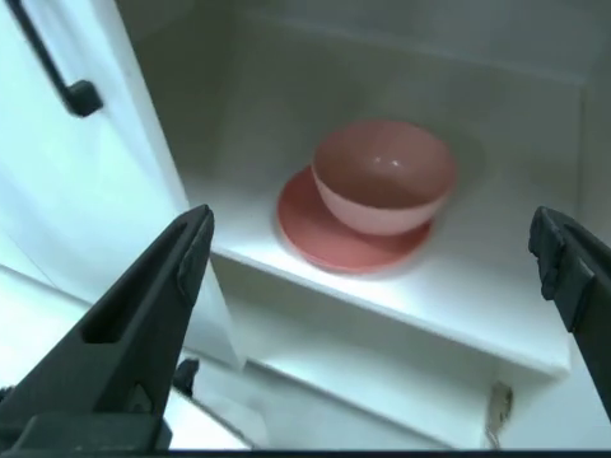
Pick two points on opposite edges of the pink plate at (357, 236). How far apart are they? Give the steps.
Actual size ≈ 15.0 cm
Edges: (279, 200), (404, 258)
Size in the image = √((404 − 279)² + (258 − 200)²) = 138 px
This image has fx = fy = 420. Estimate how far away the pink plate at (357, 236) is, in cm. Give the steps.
Depth = focal length × actual size / size in the image = 420 × 15.0 / 138 = 45.7 cm
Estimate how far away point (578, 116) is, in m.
0.570
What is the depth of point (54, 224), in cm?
51.3
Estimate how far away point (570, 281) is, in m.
0.103
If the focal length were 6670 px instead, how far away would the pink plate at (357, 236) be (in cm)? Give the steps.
Depth = focal length × actual size / size in the image = 6670 × 15.0 / 138 = 725.0 cm
